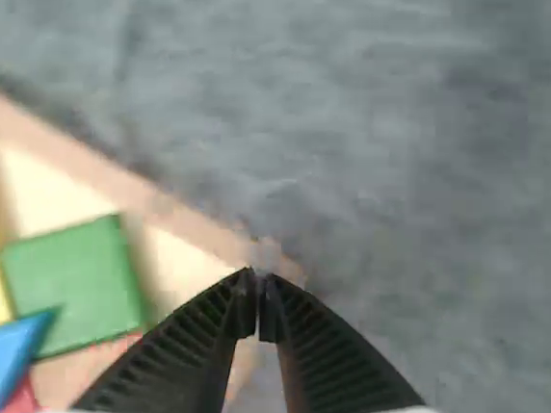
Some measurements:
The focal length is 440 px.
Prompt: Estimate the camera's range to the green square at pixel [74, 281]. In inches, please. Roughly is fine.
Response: 5

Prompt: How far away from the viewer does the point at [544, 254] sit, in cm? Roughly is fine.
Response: 15

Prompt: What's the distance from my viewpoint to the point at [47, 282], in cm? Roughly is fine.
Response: 13

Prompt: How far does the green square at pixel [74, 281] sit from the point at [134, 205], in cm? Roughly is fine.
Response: 3

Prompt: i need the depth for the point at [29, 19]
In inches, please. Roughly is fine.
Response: 6

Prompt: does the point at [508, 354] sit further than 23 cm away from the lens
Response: no

